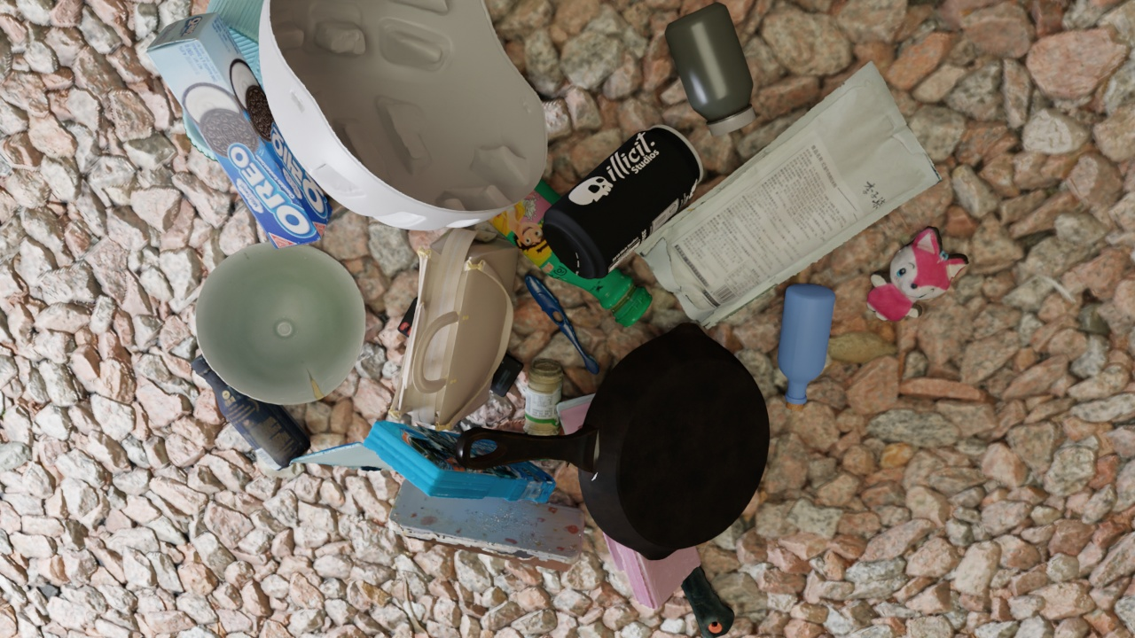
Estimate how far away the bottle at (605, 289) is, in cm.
81.0
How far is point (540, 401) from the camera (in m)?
0.874
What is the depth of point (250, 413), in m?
0.902
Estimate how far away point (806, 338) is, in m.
0.806
